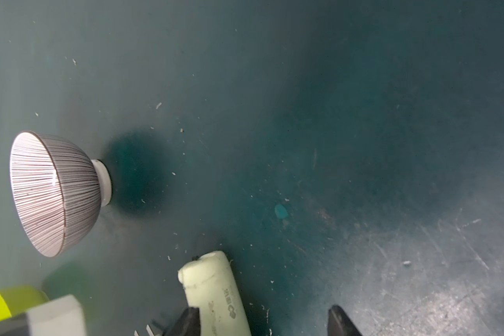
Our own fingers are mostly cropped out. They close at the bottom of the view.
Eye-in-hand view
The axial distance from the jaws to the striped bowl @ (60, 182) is 12.9 centimetres.
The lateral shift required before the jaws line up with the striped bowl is 16.8 centimetres left.
